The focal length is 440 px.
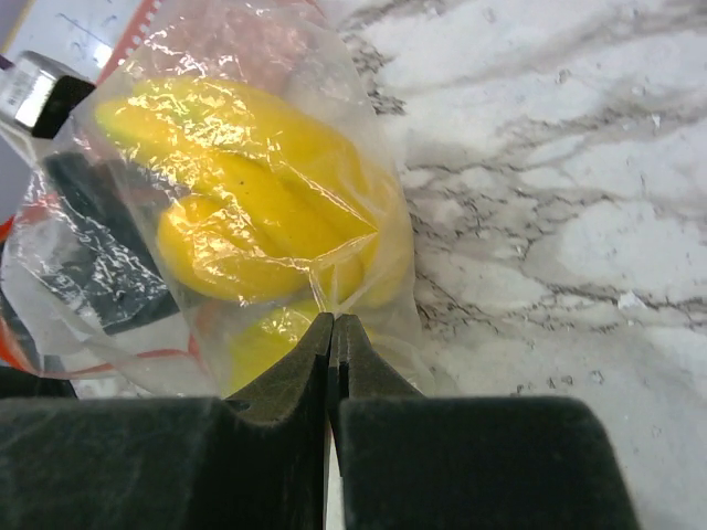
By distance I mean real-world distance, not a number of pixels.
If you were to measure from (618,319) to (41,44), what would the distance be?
2.280 ft

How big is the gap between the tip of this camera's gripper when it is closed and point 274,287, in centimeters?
4.9

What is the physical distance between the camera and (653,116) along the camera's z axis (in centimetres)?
21.0

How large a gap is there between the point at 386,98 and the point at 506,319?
18.9 centimetres

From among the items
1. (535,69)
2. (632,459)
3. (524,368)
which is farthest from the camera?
(535,69)

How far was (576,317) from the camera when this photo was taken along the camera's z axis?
0.20 meters

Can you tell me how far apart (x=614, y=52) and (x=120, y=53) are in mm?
476

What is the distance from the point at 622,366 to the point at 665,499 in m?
0.05

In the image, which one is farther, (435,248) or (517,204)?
(435,248)

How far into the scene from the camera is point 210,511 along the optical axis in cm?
3.0

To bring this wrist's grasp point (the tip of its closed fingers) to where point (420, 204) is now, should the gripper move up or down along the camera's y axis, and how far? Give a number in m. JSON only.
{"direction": "up", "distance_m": 0.057}

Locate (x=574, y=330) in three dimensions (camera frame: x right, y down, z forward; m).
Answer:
(0.102, 0.030, 0.201)

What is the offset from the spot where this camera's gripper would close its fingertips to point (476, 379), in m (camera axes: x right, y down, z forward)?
(0.069, 0.039, 0.072)

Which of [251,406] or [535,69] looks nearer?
[251,406]

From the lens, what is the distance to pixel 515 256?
0.23 metres

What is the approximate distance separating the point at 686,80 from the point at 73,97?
334 mm

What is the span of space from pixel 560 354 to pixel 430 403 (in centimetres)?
19.3

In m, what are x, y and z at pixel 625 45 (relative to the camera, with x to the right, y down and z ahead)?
(0.143, -0.117, 0.228)

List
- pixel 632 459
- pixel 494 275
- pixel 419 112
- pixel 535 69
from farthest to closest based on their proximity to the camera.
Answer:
pixel 419 112
pixel 535 69
pixel 494 275
pixel 632 459

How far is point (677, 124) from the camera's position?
202 millimetres

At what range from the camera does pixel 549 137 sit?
237 millimetres

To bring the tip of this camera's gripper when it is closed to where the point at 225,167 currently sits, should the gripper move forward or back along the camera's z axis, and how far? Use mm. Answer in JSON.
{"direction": "forward", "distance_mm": 49}

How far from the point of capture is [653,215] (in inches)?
7.75

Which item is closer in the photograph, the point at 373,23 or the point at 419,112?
the point at 419,112

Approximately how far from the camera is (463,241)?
24.9 centimetres

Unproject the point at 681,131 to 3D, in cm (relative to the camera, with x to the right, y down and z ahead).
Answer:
(15.2, -6.3, 20.0)

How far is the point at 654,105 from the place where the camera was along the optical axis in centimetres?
21.1
